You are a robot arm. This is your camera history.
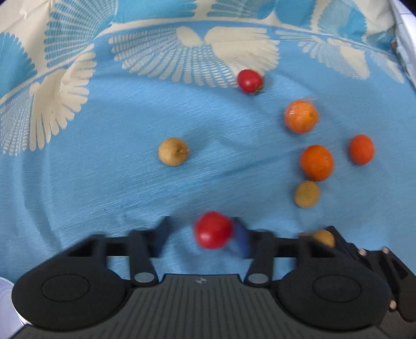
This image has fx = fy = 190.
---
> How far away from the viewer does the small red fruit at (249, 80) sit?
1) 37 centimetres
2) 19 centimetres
2
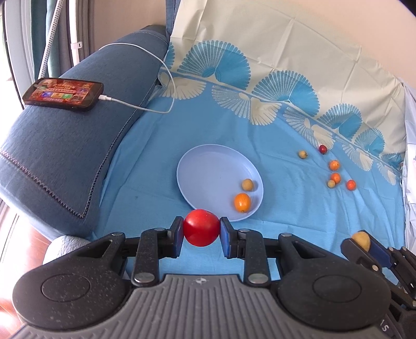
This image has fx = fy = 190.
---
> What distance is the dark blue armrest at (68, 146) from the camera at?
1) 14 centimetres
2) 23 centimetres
2
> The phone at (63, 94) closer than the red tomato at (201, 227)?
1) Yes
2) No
2
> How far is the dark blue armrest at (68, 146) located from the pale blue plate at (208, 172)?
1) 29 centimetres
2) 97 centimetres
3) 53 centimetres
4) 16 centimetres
1
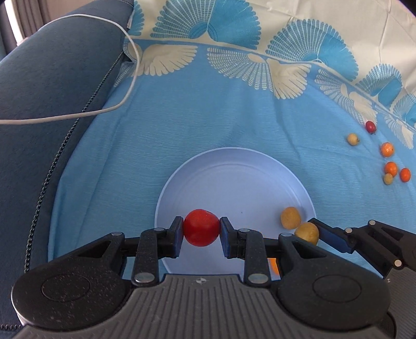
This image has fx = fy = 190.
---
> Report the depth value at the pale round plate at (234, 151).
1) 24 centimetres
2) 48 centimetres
1
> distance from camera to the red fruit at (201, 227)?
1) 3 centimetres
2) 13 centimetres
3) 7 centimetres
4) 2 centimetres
2
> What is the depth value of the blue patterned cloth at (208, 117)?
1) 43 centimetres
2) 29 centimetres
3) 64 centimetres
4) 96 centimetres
2
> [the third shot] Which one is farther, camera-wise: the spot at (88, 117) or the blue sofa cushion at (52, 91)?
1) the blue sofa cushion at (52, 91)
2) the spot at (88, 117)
2
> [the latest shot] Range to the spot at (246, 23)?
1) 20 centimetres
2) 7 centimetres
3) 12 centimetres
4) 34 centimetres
4
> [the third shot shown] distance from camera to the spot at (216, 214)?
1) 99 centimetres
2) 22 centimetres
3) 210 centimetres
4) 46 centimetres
2
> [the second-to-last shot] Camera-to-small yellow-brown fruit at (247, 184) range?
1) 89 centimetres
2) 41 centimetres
2
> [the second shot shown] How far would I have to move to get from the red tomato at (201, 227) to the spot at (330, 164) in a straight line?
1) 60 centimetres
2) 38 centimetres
1
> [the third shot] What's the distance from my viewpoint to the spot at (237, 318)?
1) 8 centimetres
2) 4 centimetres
2
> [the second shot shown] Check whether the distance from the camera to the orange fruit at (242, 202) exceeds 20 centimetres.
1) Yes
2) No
1
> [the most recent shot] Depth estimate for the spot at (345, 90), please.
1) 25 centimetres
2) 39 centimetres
2
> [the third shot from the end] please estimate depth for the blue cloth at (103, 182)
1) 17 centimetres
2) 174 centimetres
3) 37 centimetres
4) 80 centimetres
1
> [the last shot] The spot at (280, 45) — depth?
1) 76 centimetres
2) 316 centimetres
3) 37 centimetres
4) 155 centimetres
3
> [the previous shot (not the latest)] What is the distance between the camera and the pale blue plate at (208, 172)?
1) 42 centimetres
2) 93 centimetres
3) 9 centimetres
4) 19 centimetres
1
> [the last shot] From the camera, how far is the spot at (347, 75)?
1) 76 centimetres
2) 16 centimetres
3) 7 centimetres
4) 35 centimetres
4
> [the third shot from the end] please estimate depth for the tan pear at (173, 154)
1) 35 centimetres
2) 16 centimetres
2
